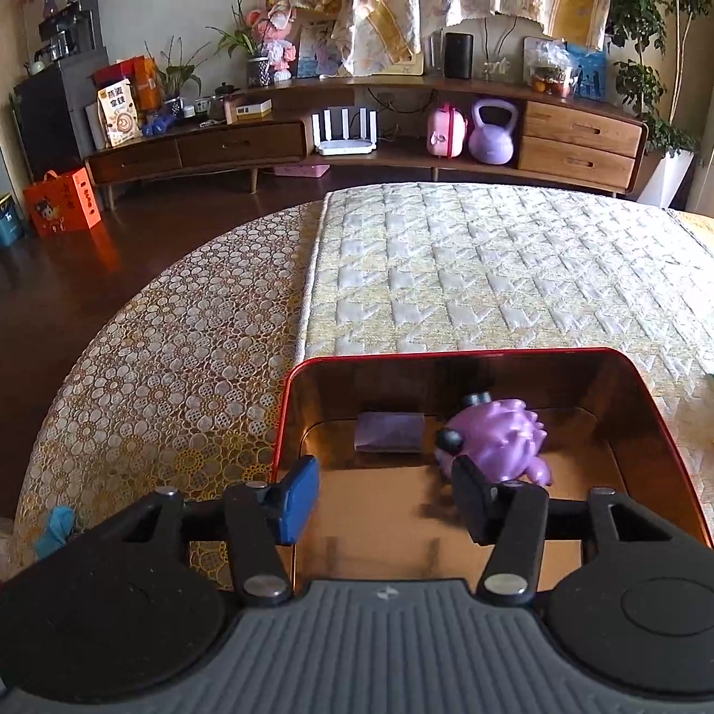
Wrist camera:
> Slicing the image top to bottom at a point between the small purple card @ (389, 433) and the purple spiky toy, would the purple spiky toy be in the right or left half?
Right
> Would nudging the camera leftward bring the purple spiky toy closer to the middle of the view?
No
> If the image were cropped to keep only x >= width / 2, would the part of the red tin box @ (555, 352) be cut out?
No
